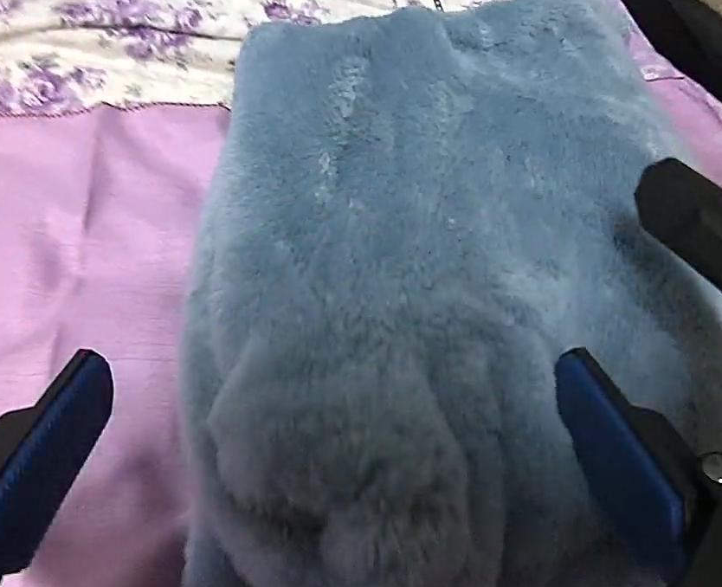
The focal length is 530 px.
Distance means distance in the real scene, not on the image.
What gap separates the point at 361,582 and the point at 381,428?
0.027 m

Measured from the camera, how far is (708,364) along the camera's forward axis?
0.110 meters

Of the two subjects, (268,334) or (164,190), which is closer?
(268,334)

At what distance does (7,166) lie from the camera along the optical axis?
207 mm

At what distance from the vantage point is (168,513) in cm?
13.7

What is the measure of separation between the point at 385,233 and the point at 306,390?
0.040 m

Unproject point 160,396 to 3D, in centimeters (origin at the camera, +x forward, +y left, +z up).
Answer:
(16.1, 6.3, -3.5)

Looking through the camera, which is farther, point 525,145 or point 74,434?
point 525,145

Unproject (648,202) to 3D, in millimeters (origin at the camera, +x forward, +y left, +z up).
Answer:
(113, -69, 19)

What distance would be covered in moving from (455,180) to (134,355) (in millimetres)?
118

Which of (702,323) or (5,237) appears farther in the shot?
(5,237)

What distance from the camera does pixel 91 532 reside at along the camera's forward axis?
0.418 feet

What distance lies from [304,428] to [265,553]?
2.4 centimetres

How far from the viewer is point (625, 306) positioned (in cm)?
12.0

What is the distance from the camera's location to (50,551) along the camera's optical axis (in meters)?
0.120

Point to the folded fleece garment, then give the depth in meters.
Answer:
(424, 298), 0.103 meters

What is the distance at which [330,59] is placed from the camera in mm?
142

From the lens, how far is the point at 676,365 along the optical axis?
111mm
